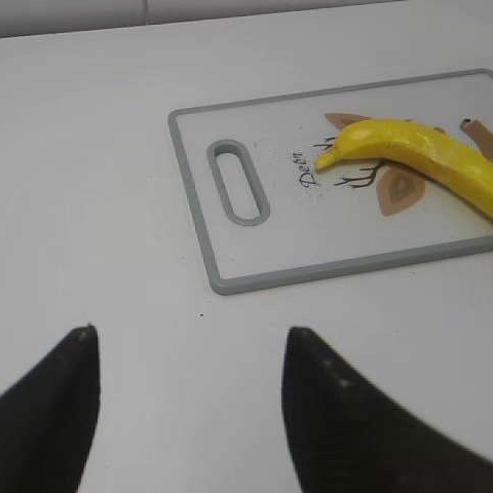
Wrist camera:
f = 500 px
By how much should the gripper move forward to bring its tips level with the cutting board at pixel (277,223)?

About 12.1 in.

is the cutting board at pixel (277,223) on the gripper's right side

Yes.

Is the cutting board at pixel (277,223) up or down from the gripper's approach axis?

Down.

